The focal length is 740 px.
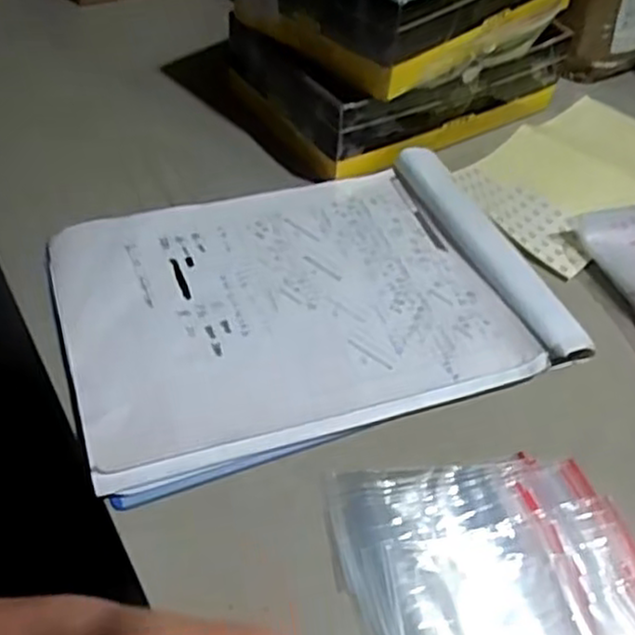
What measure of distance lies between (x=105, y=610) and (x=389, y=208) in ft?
1.163

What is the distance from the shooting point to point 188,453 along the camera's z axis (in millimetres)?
412

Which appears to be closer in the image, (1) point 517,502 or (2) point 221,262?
(1) point 517,502

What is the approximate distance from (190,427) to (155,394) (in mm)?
34

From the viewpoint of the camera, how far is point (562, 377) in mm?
481

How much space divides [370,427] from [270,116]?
0.307m

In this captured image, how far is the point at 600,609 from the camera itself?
1.229 feet

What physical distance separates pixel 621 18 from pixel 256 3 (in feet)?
1.124

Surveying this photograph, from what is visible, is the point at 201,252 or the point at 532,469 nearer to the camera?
the point at 532,469

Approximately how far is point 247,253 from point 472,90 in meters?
0.234

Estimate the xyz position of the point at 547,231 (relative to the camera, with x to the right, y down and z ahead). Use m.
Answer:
(0.174, -0.065, 0.567)

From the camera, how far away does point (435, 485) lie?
0.417 m

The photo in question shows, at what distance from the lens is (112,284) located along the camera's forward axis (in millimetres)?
494

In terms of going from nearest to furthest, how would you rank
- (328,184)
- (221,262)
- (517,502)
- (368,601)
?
(368,601)
(517,502)
(221,262)
(328,184)

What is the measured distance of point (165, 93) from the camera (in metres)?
0.687

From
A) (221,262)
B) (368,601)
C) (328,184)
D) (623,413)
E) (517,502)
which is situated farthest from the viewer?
(328,184)

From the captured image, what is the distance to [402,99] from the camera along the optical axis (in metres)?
0.561

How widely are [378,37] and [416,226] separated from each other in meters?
0.137

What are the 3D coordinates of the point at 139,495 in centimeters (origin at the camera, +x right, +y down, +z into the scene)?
(-9.7, 9.7, 39.9)

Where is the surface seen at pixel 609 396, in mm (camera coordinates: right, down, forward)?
(185, 50, 474)

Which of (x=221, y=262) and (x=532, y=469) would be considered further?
(x=221, y=262)

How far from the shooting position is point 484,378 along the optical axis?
462 millimetres

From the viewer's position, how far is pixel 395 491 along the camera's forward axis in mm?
411
